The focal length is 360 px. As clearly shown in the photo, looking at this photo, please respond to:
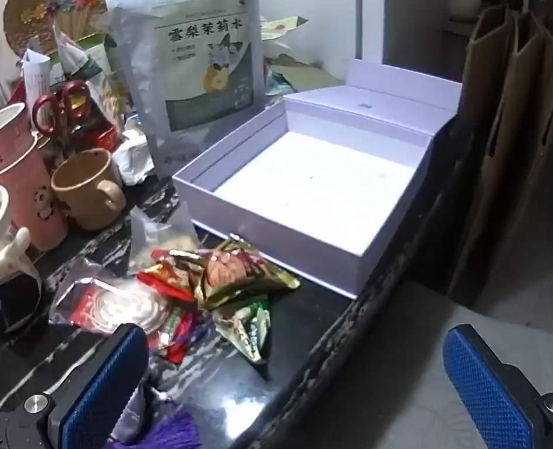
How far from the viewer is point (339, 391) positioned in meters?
0.507

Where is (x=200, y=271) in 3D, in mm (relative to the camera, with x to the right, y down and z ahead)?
(-67, 41, 309)

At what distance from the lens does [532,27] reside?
2.354ft

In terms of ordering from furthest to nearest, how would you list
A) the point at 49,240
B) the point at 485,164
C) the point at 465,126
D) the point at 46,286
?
1. the point at 485,164
2. the point at 465,126
3. the point at 49,240
4. the point at 46,286

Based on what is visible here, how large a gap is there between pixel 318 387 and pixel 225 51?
38.9 cm

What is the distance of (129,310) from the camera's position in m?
0.290

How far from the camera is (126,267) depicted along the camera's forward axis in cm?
37.0

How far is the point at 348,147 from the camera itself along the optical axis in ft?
1.583

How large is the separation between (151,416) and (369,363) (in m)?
0.387

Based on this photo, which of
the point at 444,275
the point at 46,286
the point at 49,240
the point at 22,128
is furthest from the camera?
the point at 444,275

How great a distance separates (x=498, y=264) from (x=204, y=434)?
2.942ft

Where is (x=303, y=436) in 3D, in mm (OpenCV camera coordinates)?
(36, 311, 461)

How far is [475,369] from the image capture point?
0.082 meters

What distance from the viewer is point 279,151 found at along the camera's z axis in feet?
1.612

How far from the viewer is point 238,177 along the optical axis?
1.488 ft

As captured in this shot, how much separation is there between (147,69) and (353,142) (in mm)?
284

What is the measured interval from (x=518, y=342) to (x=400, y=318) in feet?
0.733

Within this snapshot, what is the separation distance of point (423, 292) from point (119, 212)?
0.533 meters

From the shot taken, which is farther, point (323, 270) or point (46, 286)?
point (46, 286)

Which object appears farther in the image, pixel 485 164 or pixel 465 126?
pixel 485 164

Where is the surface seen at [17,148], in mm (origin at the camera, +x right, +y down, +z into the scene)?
(-282, -80, 309)

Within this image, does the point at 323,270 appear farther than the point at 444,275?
No

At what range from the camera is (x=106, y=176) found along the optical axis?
1.264ft
